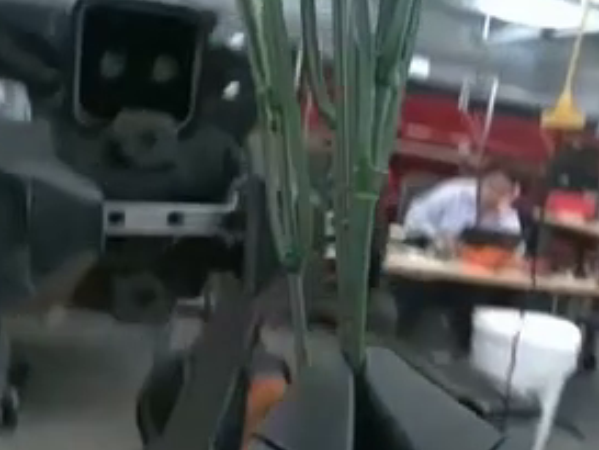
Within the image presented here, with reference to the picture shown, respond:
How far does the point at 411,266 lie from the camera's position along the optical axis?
9.956 feet

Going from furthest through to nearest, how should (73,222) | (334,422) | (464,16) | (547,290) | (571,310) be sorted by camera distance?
(464,16)
(571,310)
(547,290)
(73,222)
(334,422)

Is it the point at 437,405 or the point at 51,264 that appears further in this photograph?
the point at 51,264

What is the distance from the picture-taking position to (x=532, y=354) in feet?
9.04

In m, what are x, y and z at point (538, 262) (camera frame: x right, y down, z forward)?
(1.204, 0.191, 3.587)

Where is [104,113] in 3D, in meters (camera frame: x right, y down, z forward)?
(-0.070, -0.040, 0.253)

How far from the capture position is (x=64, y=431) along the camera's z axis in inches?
100.19

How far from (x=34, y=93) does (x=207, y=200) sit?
7.6cm

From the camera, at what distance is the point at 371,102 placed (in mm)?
113

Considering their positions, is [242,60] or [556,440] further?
[556,440]

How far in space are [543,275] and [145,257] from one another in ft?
10.95

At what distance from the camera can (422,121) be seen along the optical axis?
174.87 inches

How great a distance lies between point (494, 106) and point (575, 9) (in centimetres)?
81.3

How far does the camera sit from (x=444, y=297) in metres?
3.50

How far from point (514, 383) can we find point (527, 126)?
237.0 centimetres

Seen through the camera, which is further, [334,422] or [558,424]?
[558,424]

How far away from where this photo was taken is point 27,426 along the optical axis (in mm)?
2516

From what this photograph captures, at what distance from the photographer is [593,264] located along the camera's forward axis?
385.2 centimetres

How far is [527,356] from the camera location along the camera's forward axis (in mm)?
2756

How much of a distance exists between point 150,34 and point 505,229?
131.62 inches

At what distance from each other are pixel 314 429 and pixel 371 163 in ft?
0.16

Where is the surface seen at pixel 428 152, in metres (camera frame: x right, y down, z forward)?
(0.780, -0.435, 4.329)

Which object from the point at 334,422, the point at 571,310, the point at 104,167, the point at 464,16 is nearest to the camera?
the point at 334,422
